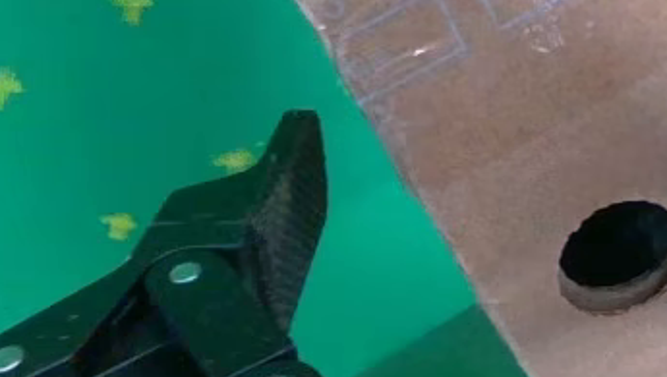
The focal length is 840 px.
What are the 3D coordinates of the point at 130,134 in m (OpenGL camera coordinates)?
(-0.074, 0.022, -0.341)

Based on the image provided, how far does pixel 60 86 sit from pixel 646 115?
0.260 meters

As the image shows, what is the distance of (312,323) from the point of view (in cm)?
39.7

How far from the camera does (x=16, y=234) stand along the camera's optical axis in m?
0.359

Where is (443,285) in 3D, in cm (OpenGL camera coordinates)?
(5.2, -4.5, -39.7)

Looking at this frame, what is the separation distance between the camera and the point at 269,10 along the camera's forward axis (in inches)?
12.58

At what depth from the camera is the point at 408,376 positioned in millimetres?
421

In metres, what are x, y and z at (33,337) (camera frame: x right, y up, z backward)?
(-0.035, -0.017, -0.113)

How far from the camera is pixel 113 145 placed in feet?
1.126

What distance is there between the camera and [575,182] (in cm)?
11.8

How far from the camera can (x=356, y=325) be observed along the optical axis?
40.1 centimetres

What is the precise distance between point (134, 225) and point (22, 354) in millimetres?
256

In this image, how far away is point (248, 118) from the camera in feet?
1.123

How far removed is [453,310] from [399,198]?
0.236 ft

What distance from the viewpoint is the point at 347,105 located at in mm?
343
